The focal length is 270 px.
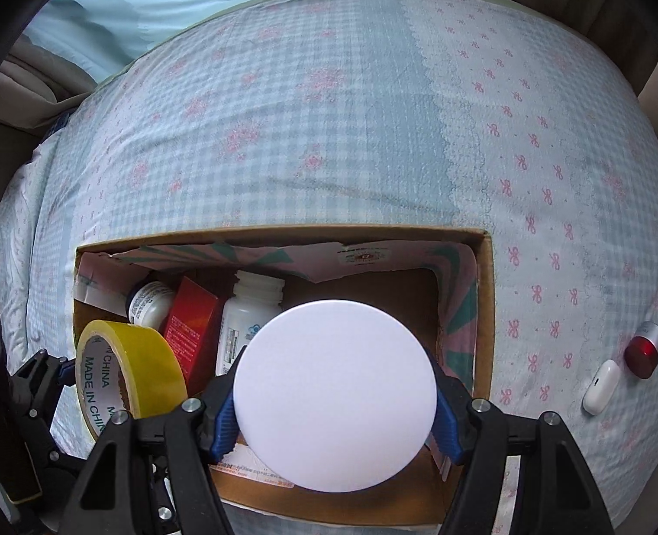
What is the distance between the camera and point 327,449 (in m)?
0.069

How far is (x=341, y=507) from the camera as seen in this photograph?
0.109m

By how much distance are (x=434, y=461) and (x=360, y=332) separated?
5.61 inches

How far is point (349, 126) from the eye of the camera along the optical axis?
0.220 m

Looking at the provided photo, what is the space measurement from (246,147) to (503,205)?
0.247 metres

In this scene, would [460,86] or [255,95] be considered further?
[255,95]

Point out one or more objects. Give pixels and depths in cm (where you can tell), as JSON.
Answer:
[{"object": "white earbud case", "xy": [600, 387]}, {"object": "red carton", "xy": [191, 335], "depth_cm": 18.8}, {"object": "dark bottle", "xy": [150, 306], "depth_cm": 18.8}, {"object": "white lid", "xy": [334, 391], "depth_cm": 7.5}, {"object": "open cardboard box", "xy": [485, 317], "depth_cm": 10.1}, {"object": "light blue checked sheet", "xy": [334, 140], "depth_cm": 22.1}]

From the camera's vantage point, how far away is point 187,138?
262 mm

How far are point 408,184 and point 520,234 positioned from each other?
0.108 metres

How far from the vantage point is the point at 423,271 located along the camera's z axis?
0.634 ft

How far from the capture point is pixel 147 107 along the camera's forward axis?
298 millimetres

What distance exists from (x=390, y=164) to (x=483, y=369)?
0.174m

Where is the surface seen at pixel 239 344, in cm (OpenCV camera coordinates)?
(-6.3, 5.3, 17.4)

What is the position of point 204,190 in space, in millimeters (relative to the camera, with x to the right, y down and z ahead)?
(-127, -80, 245)

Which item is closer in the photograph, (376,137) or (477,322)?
(477,322)

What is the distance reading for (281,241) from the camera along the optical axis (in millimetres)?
127

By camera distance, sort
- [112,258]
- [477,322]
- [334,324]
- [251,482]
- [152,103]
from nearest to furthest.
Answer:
[334,324], [477,322], [251,482], [112,258], [152,103]

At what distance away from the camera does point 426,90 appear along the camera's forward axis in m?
0.210
